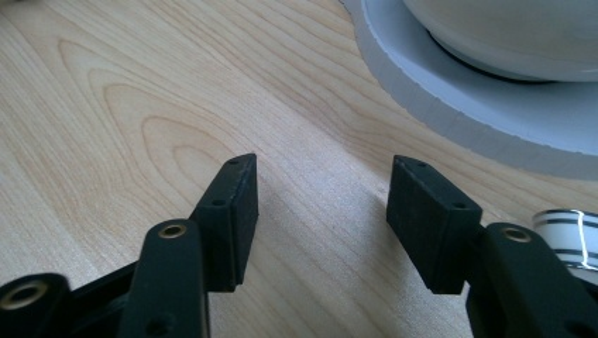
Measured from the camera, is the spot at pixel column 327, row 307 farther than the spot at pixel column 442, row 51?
no
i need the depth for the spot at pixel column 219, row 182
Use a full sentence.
Along the camera's viewing axis, the spot at pixel column 219, row 182 is 0.078 metres out.
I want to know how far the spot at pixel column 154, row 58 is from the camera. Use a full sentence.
Looking through the camera, the spot at pixel column 154, row 58 is about 0.147 metres away.
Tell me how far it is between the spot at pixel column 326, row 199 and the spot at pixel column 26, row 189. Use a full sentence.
The spot at pixel column 26, row 189 lies at a distance from the spot at pixel column 326, row 199 of about 0.110 metres.
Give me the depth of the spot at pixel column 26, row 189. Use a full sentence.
The camera is separated from the spot at pixel column 26, row 189 by 0.112 metres.
